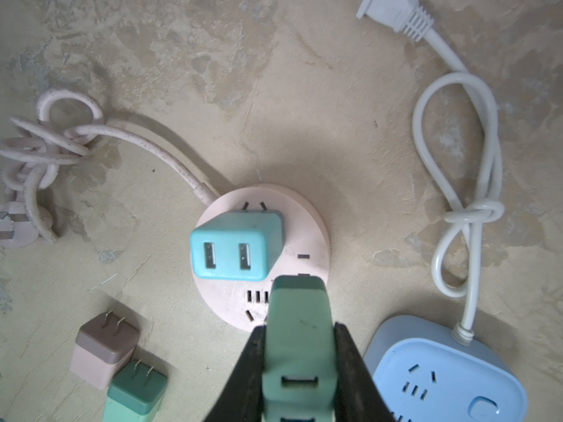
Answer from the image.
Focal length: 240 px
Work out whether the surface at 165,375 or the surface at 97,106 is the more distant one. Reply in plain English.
The surface at 165,375.
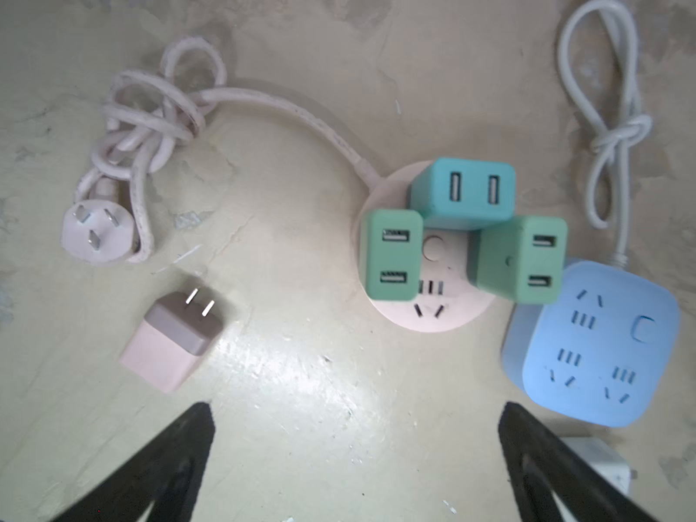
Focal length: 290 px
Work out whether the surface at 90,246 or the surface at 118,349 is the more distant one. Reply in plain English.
The surface at 118,349.
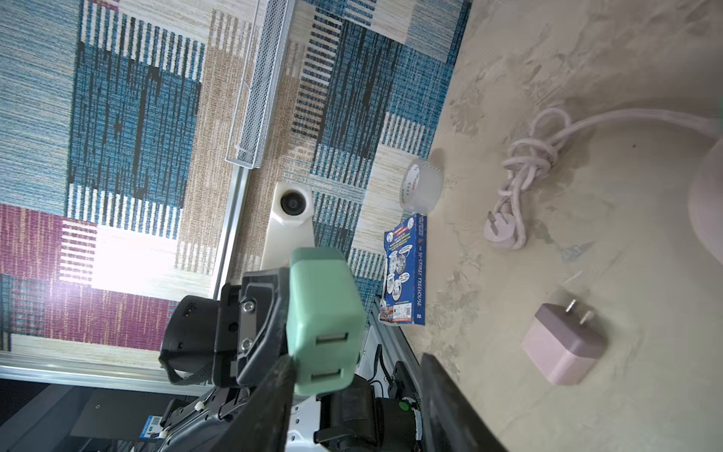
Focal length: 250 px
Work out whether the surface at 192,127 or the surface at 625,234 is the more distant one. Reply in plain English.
The surface at 192,127.
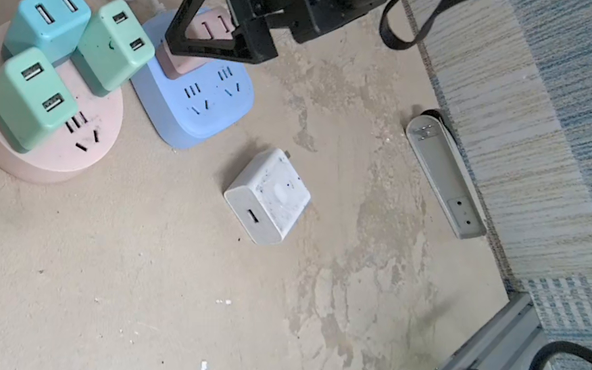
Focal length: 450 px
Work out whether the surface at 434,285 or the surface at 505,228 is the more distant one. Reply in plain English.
The surface at 505,228.
